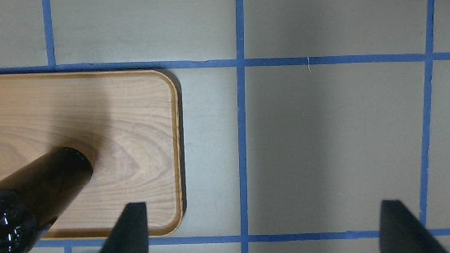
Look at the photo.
Per the end effector's camera, does it need to go up or down to point at the bottle at <8, 216>? down
The gripper must shift which way to line up with the bottle at <8, 216>, left or right? left
